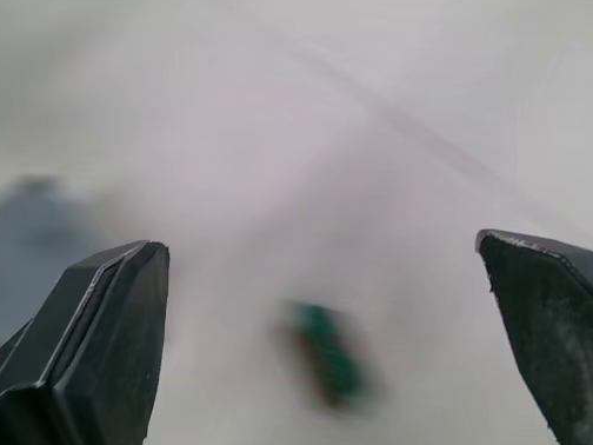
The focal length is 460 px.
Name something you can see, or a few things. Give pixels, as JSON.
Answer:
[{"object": "pale table", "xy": [392, 98]}]

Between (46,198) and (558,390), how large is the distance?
176 millimetres

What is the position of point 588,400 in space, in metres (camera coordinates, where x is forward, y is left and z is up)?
(0.068, -0.043, -0.026)

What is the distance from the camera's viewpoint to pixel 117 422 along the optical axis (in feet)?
0.208

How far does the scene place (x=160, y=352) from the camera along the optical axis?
88mm

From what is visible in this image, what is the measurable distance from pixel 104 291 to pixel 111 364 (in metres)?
0.011

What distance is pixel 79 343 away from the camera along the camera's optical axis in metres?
0.060

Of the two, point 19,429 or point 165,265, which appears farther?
point 165,265

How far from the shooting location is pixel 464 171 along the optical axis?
24.3 centimetres

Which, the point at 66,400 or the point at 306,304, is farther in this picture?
the point at 306,304

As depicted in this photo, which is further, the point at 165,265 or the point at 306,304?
the point at 306,304

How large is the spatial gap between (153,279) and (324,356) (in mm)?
114

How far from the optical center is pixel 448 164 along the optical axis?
9.72 inches

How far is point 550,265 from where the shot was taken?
7.7 cm

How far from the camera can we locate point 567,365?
7.3 cm

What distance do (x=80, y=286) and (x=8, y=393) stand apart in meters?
0.018

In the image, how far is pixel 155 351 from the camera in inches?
3.29

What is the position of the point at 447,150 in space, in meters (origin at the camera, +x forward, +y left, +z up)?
(0.253, -0.081, 0.039)
